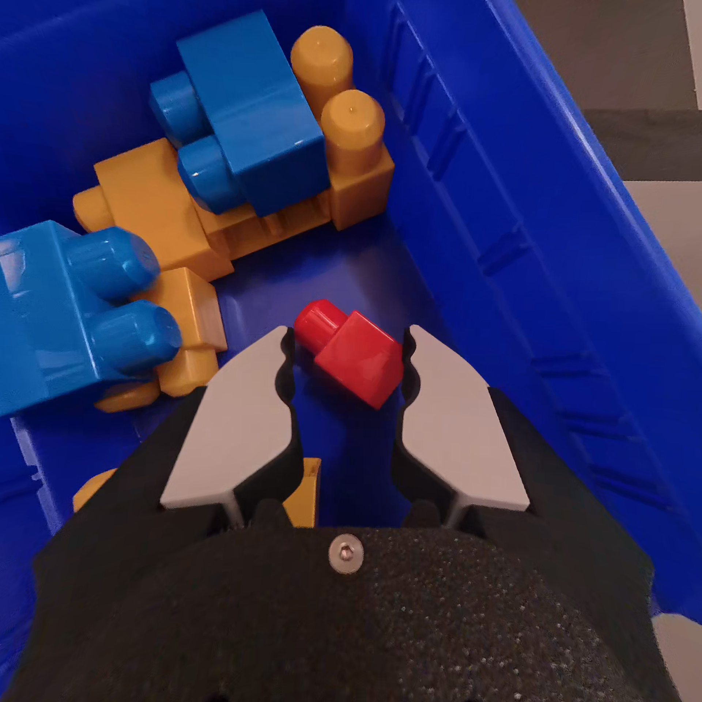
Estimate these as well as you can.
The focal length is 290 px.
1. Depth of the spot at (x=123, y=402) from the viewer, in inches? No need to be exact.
Approximately 5 inches.
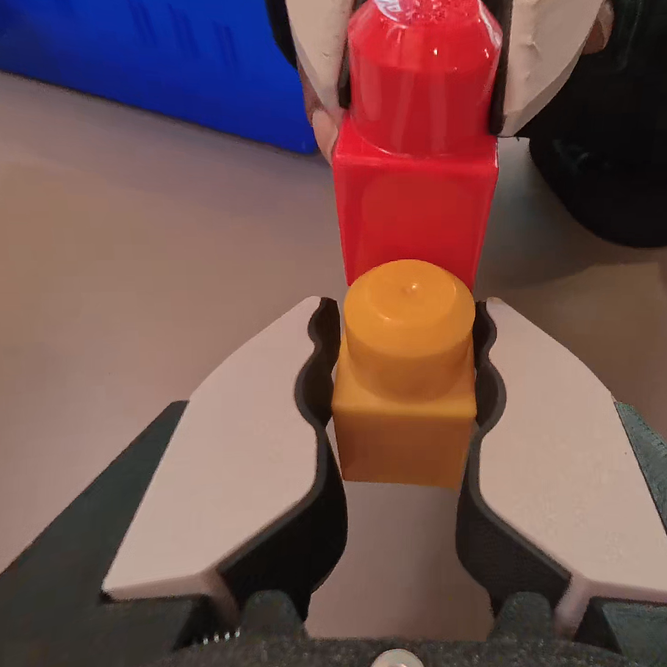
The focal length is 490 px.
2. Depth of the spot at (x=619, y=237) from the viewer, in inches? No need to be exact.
Approximately 11 inches.
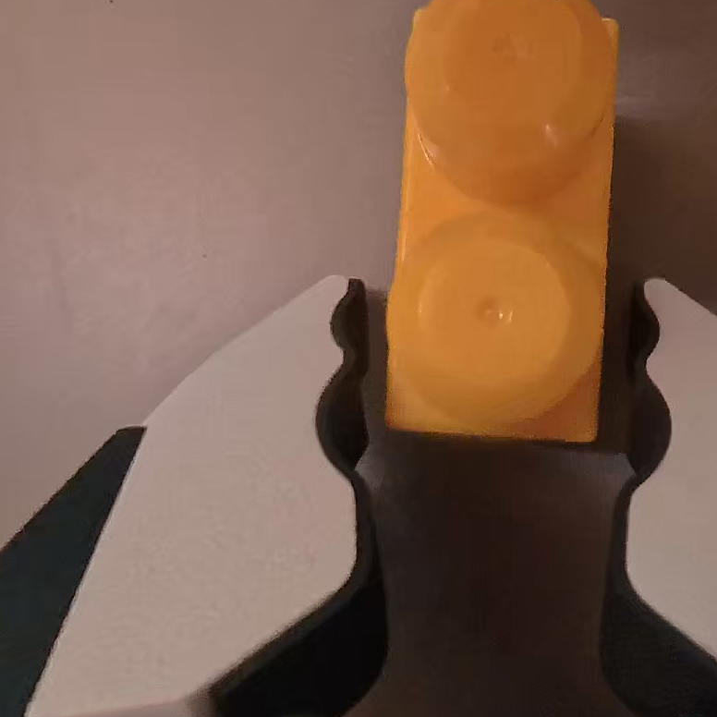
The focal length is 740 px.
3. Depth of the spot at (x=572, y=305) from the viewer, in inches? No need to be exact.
Approximately 3 inches.
